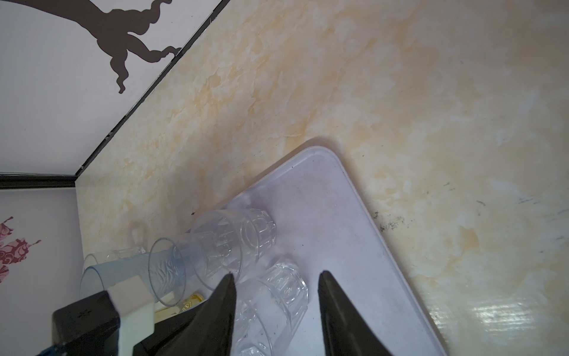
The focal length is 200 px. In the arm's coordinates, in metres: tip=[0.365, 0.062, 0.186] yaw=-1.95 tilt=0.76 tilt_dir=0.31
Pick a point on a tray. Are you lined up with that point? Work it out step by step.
Tray: pixel (329, 236)
Spot straight below the gripper: (347, 226)
Offset right in the picture ≈ -0.022 m
Offset up in the picture ≈ -0.013 m
Picture right, in the arm's axes = (cos(yaw), sin(yaw)) = (cos(-1.95), sin(-1.95)) = (-0.370, -0.929)
Picture up, in the arm's axes = (-sin(yaw), cos(yaw)) = (0.929, -0.370)
Move = offset right × picture right + offset up × picture up = -0.022 × (-0.370, -0.929) + (-0.013) × (0.929, -0.370) = (-0.004, 0.025) m
New position = tip + move = (0.365, 0.062) + (-0.004, 0.025) = (0.361, 0.087) m
Length of the move = √((-0.004)² + 0.025²) = 0.025 m
Lined up (within 0.02 m)? 0.025 ≥ 0.02, so no
